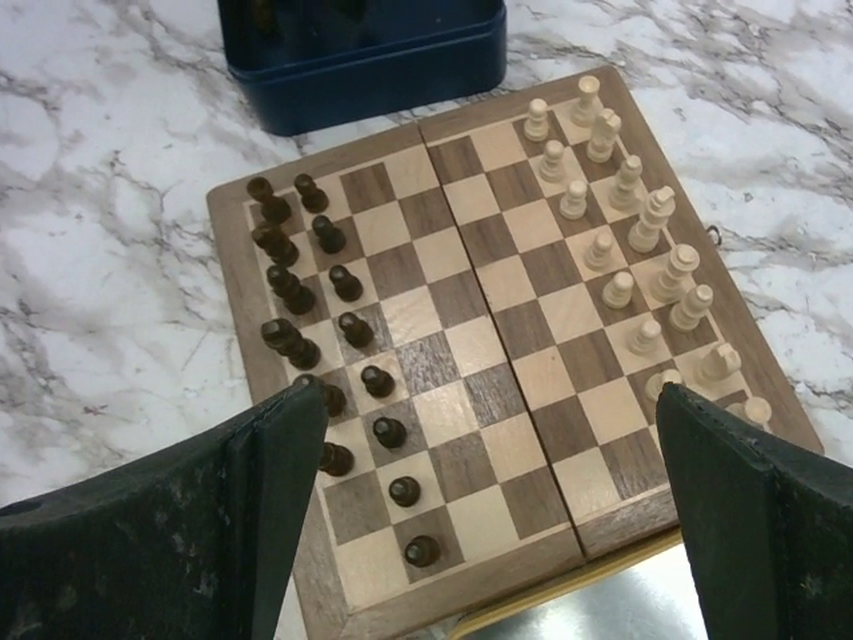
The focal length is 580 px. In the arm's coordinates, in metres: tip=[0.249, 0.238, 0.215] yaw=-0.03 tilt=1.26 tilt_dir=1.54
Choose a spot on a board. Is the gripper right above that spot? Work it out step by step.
Board: pixel (523, 406)
Spot straight below the gripper: (502, 479)
Error right in the picture ≈ 0.011 m
Error up in the picture ≈ 0.039 m
Picture right, in the arm's axes = (cos(yaw), sin(yaw)) = (cos(-0.03), sin(-0.03)) = (1.000, -0.030)
Picture up, in the arm's axes = (-sin(yaw), cos(yaw)) = (0.030, 1.000)
Move = error right × picture right + error up × picture up = 0.011 × (1.000, -0.030) + 0.039 × (0.030, 1.000) = (0.012, 0.039) m
New position = tip + move = (0.249, 0.238) + (0.012, 0.039) = (0.261, 0.277) m
Length of the move = √(0.012² + 0.039²) = 0.041 m
Lined up (within 0.02 m)? 0.041 ≥ 0.02, so no
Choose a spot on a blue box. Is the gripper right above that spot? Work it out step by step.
Blue box: pixel (349, 66)
Spot straight below the gripper: (502, 479)
Error right in the picture ≈ -0.095 m
Error up in the picture ≈ 0.250 m
Picture right, in the arm's axes = (cos(yaw), sin(yaw)) = (cos(-0.03), sin(-0.03)) = (1.000, -0.030)
Picture up, in the arm's axes = (-sin(yaw), cos(yaw)) = (0.030, 1.000)
Move = error right × picture right + error up × picture up = -0.095 × (1.000, -0.030) + 0.250 × (0.030, 1.000) = (-0.087, 0.253) m
New position = tip + move = (0.249, 0.238) + (-0.087, 0.253) = (0.162, 0.491) m
Length of the move = √((-0.087)² + 0.253²) = 0.268 m
Lined up (within 0.02 m)? 0.268 ≥ 0.02, so no
